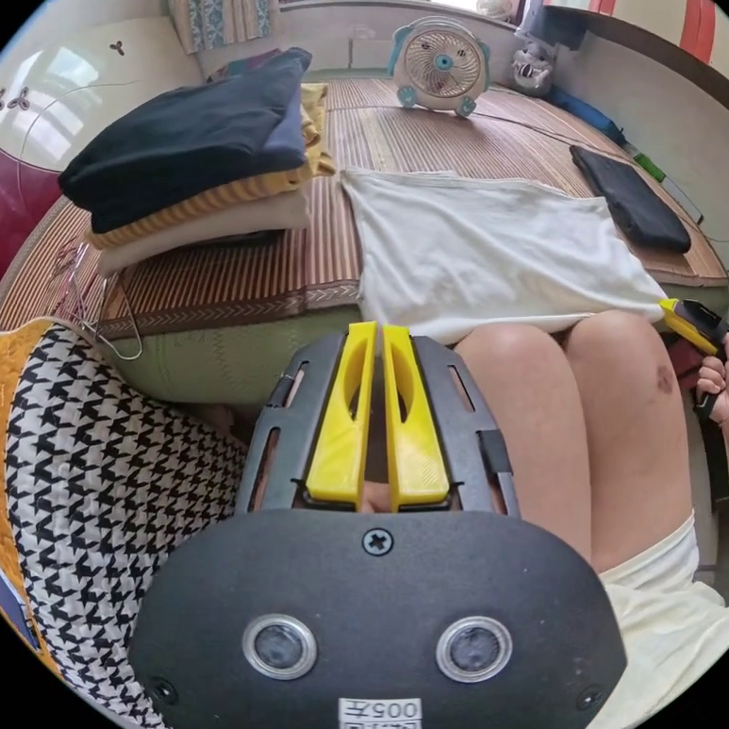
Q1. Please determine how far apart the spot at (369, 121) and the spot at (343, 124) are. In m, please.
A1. 0.07

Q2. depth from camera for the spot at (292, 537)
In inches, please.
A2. 2

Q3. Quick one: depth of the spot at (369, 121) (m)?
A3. 0.48

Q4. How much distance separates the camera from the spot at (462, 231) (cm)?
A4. 33

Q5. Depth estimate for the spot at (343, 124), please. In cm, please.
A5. 48

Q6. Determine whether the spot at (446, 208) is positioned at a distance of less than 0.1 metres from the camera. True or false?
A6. false

